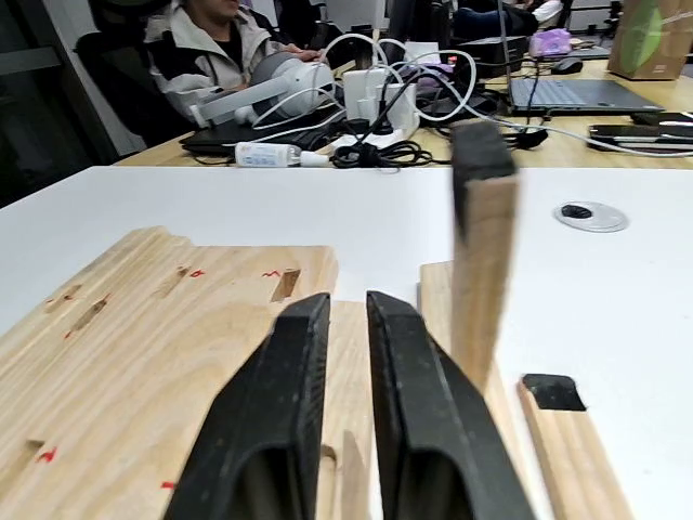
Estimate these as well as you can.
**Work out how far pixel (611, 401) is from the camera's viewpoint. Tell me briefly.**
Roughly 164 millimetres from the viewpoint.

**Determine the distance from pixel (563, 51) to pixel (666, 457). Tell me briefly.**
1555 millimetres or so.

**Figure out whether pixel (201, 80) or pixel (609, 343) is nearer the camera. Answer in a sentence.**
That would be pixel (609, 343).

